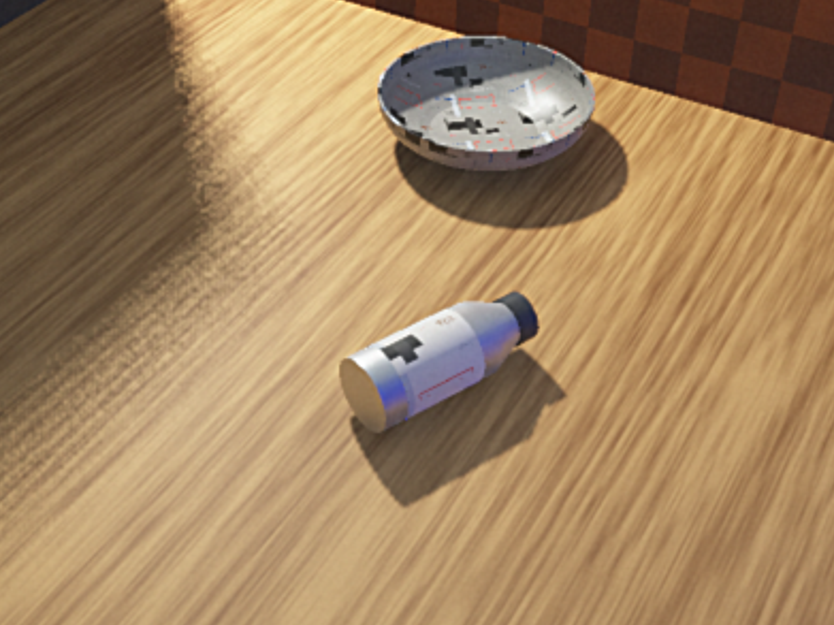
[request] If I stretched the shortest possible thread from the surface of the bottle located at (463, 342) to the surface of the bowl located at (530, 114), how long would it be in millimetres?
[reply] 132 mm
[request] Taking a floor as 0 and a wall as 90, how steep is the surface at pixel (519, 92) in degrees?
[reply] 25°
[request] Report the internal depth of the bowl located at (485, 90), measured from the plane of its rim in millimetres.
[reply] 35 mm
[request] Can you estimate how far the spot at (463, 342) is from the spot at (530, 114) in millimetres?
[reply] 295 mm
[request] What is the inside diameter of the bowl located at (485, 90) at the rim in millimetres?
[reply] 151 mm
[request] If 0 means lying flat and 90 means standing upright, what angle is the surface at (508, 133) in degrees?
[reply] 0°
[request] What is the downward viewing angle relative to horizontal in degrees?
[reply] 42°
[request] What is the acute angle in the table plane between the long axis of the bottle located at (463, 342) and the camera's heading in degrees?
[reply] 53°
